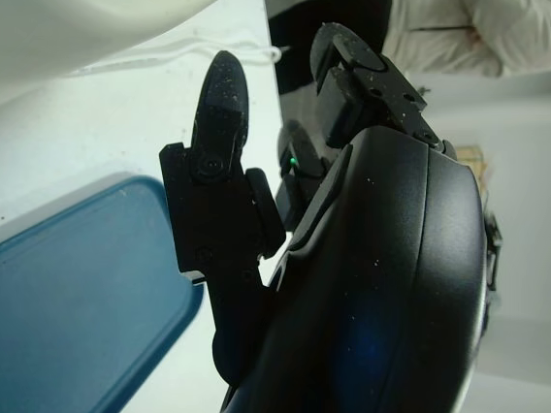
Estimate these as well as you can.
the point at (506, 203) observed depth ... 3810 mm
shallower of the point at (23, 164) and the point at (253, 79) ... The point at (23, 164)
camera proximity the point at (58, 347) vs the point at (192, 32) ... The point at (58, 347)
